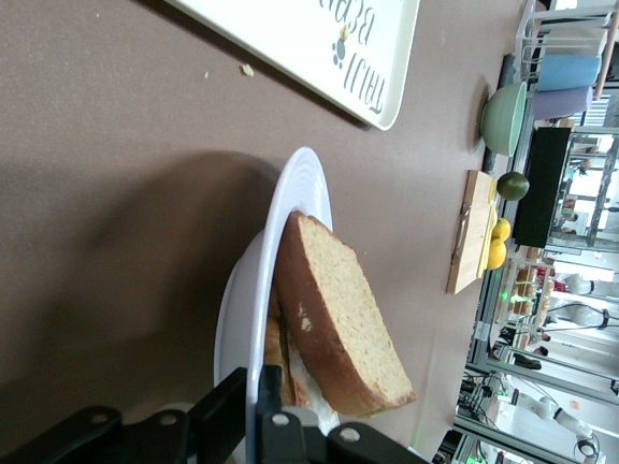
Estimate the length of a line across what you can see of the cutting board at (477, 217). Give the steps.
Real span: about 23.9 cm
Opposite edges: (463, 288), (486, 174)
Apparent span = sqrt((486 - 463)^2 + (288 - 174)^2) = 116 px
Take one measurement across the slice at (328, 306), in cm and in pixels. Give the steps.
Real span: about 8.6 cm
Opposite edges: (290, 216), (373, 413)
Apparent span = sqrt((373 - 290)^2 + (413 - 216)^2) = 214 px
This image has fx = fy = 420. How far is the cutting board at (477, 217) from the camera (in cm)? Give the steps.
Depth = focal length * real span / apparent span = 420 * 23.9 / 116 = 86.5 cm
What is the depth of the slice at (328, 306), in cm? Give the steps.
Depth = focal length * real span / apparent span = 420 * 8.6 / 214 = 16.9 cm
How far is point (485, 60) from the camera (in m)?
0.703
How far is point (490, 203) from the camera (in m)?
0.934
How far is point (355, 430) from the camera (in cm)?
11.1
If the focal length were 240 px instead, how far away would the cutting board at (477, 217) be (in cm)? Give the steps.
Depth = focal length * real span / apparent span = 240 * 23.9 / 116 = 49.4 cm
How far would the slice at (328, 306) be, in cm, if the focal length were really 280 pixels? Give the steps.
Depth = focal length * real span / apparent span = 280 * 8.6 / 214 = 11.3 cm
